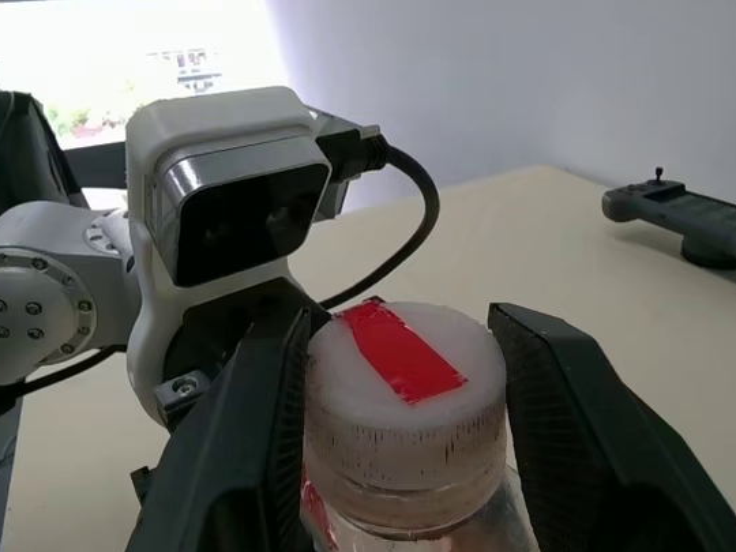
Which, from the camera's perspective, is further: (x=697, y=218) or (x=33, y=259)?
(x=697, y=218)

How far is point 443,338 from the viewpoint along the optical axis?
0.317 feet

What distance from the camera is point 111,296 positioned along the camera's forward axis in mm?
229

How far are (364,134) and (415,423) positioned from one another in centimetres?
10.3

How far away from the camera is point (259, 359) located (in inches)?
2.96

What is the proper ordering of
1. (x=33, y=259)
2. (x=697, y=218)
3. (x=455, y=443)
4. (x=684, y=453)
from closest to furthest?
1. (x=684, y=453)
2. (x=455, y=443)
3. (x=33, y=259)
4. (x=697, y=218)

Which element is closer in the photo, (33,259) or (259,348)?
(259,348)

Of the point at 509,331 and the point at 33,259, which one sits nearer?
the point at 509,331

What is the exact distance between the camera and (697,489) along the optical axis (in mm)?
62

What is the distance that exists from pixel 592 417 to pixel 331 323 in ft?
0.176

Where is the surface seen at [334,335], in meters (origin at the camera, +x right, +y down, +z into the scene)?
(-0.006, 0.011, 0.101)

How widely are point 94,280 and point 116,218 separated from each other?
34mm

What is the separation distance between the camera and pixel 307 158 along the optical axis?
131mm

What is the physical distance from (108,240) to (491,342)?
19.6 centimetres

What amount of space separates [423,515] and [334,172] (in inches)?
3.97

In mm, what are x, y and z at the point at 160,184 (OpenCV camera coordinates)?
(-49, -21, 123)

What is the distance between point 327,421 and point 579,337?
41 mm

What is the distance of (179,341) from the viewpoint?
166mm

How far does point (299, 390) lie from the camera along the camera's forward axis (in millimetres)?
79

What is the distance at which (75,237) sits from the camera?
228mm

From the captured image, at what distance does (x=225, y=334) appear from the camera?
16.2 centimetres

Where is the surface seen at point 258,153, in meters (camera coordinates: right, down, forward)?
(-0.026, -0.029, 0.128)

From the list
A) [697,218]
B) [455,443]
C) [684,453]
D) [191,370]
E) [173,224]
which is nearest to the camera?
[684,453]
